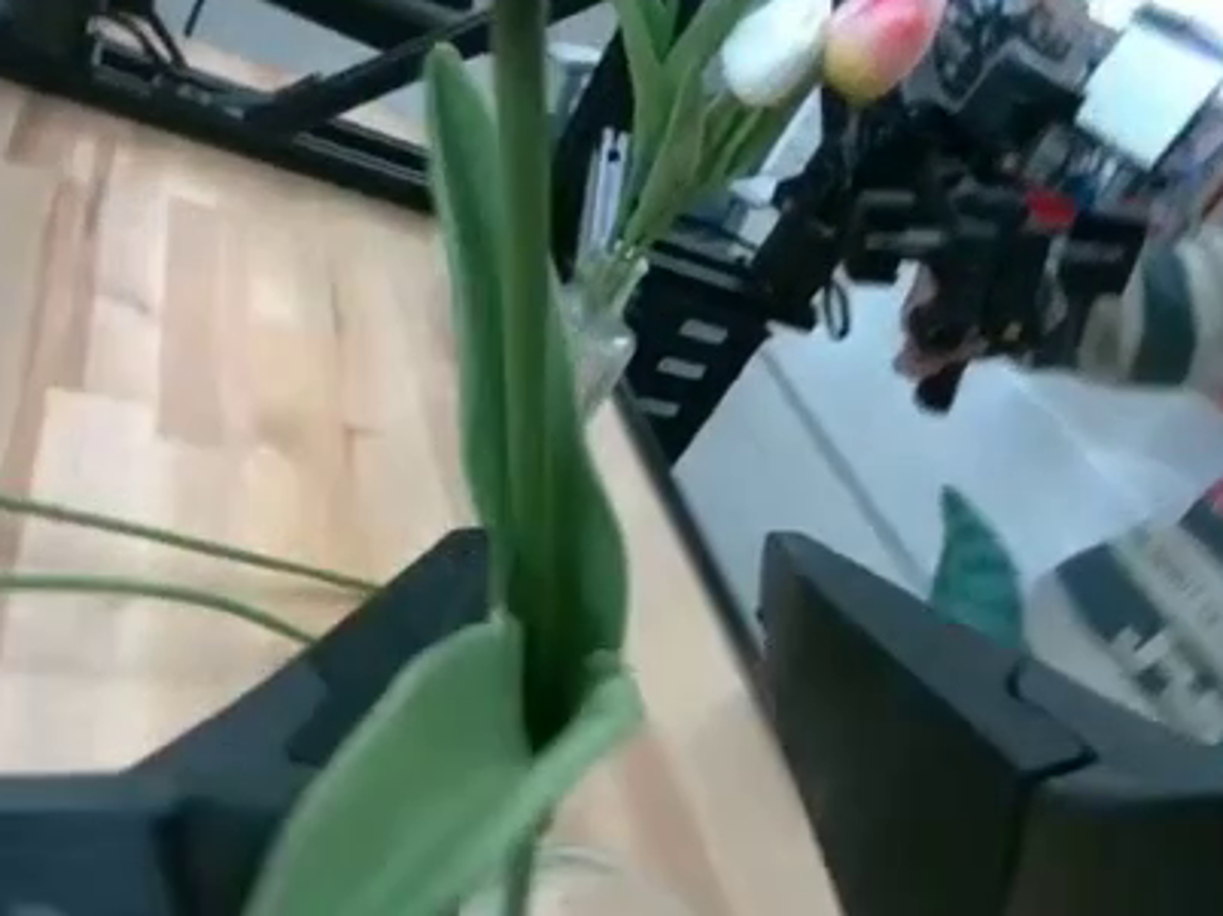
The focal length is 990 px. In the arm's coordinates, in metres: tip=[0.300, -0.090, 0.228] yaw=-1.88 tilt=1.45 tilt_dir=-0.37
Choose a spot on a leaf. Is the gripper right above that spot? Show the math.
Leaf: pixel (552, 622)
Where the gripper would land: below the image
Offset right in the image ≈ -0.009 m
Offset up in the image ≈ -0.011 m (as if seen from straight overhead; perspective puts the point's pixel above the landing spot)
Image right, in the arm's axes = (cos(yaw), sin(yaw)) = (cos(-1.88), sin(-1.88)) = (-0.304, -0.953)
Image up, in the arm's axes = (-sin(yaw), cos(yaw)) = (0.953, -0.304)
Move = offset right * image right + offset up * image up = -0.009 * (-0.304, -0.953) + (-0.011) * (0.953, -0.304) = (-0.008, 0.012) m
New position = tip + move = (0.300, -0.090) + (-0.008, 0.012) = (0.292, -0.078) m
Length of the move = sqrt((-0.008)^2 + 0.012^2) = 0.014 m
Lined up (within 0.02 m)? 0.014 < 0.02, so yes
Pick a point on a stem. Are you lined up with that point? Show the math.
Stem: pixel (524, 360)
Where the gripper would land: below the image
Offset right in the image ≈ -0.023 m
Offset up in the image ≈ -0.003 m
Image right, in the arm's axes = (cos(yaw), sin(yaw)) = (cos(-1.88), sin(-1.88)) = (-0.304, -0.953)
Image up, in the arm's axes = (-sin(yaw), cos(yaw)) = (0.953, -0.304)
Move = offset right * image right + offset up * image up = -0.023 * (-0.304, -0.953) + (-0.003) * (0.953, -0.304) = (0.004, 0.023) m
New position = tip + move = (0.300, -0.090) + (0.004, 0.023) = (0.304, -0.067) m
Length of the move = sqrt(0.004^2 + 0.023^2) = 0.023 m
Lined up (within 0.02 m)? 0.023 >= 0.02, so no
